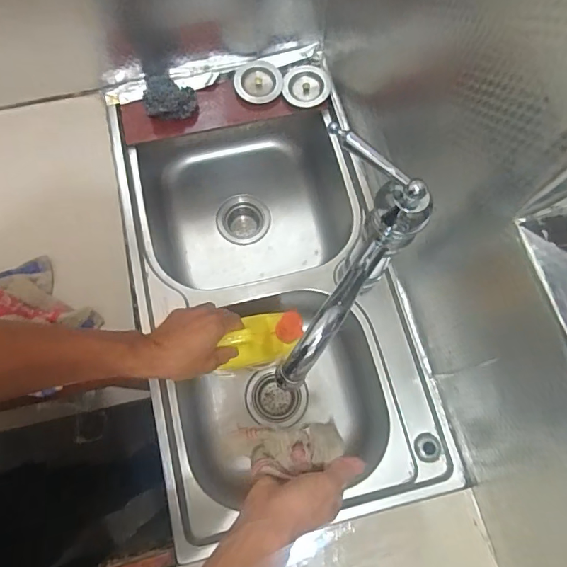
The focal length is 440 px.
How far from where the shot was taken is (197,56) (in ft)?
2.59

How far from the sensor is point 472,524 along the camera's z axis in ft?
2.00

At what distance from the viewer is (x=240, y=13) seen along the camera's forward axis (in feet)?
2.40

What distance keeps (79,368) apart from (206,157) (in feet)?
2.06

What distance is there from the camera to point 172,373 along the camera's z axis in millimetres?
504

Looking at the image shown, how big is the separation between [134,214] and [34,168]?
8.65 inches

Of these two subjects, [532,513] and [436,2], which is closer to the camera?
[532,513]

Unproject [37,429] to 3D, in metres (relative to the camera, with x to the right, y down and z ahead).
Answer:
(-0.766, 0.448, 1.352)

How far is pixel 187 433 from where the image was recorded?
0.80 metres

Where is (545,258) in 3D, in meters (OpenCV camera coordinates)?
(0.226, -0.023, 0.390)

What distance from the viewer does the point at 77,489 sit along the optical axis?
1232 mm

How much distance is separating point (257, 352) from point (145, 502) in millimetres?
860

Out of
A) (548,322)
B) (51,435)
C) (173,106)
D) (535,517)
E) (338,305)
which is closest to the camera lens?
(338,305)

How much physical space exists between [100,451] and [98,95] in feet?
3.47

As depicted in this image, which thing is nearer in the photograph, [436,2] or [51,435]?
[436,2]

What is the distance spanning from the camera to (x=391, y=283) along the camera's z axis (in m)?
0.71

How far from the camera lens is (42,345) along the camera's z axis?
42.9 centimetres

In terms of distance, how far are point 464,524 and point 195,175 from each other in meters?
0.80

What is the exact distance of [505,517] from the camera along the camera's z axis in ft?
2.00

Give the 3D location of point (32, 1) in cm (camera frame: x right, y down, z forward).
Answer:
(-36.7, -41.3, 62.0)

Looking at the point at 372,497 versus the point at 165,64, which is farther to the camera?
the point at 165,64

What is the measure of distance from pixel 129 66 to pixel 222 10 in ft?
0.64

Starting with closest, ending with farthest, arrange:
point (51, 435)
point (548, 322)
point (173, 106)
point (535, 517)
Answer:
point (535, 517), point (548, 322), point (173, 106), point (51, 435)
